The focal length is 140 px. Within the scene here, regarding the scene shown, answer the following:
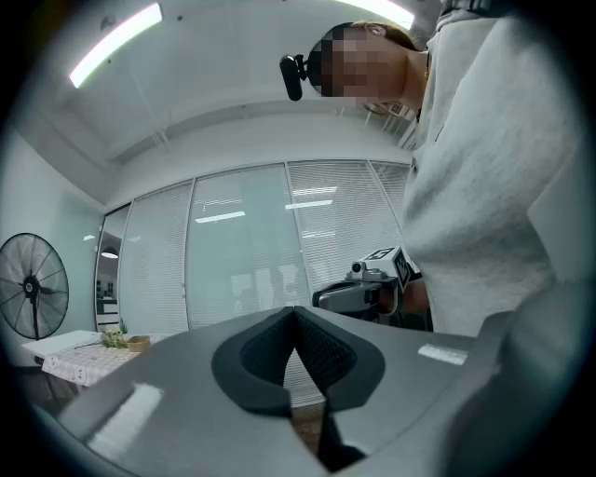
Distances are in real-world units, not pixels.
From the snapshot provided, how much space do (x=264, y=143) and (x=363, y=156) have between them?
1245 millimetres

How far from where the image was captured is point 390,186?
4.758 ft

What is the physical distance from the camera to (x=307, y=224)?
123.6 centimetres

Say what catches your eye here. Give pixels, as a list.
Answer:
- container (138, 343)

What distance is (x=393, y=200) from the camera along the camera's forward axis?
54.83 inches

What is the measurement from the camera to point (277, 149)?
1.46 meters

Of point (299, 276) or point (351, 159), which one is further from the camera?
point (351, 159)

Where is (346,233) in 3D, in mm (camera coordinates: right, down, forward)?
(444, -43, 1242)

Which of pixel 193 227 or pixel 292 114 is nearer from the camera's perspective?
pixel 193 227

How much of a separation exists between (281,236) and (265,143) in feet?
3.92

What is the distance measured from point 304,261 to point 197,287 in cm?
95.0

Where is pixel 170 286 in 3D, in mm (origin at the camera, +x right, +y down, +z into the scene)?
(-1172, 446, 990)

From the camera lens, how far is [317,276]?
1.11 meters

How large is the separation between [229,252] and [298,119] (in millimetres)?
1971

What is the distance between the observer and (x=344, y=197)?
135.3 centimetres

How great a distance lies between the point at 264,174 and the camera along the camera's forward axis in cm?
136.0

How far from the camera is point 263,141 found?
148.6 cm

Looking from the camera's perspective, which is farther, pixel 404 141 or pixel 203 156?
pixel 404 141
